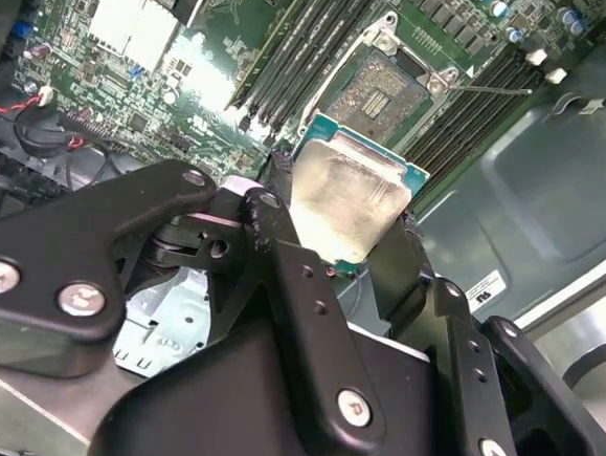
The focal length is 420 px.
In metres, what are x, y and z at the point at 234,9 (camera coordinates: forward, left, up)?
(0.262, 0.043, 0.137)

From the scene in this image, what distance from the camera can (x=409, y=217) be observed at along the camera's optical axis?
0.501 ft

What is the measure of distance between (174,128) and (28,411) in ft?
0.914

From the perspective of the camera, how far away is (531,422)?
93 mm

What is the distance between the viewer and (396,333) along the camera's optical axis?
0.120 meters

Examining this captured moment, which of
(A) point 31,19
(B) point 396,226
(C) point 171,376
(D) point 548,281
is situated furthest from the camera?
(A) point 31,19

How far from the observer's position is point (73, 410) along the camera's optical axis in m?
0.056

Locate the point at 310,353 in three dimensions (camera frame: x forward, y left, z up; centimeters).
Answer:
(6.7, -0.1, -2.0)

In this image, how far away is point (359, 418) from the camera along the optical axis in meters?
0.060

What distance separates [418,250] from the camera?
0.446ft

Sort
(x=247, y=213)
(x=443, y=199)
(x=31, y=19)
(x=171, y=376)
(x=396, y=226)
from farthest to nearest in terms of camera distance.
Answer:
(x=443, y=199), (x=31, y=19), (x=396, y=226), (x=247, y=213), (x=171, y=376)

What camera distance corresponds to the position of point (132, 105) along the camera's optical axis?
300mm

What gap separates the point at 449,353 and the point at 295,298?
0.037 metres

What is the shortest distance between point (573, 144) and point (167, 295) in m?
0.282

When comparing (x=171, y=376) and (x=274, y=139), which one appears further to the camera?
(x=274, y=139)

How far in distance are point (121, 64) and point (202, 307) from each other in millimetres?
177

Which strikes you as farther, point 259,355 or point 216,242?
point 216,242

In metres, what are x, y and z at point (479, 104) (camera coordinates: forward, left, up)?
(0.288, -0.124, 0.087)

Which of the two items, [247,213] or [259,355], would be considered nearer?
[259,355]

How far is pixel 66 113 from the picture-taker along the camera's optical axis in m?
0.304

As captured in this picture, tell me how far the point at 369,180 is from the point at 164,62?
20.6cm

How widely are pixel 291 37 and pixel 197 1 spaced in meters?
0.083

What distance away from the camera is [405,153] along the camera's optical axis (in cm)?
31.3
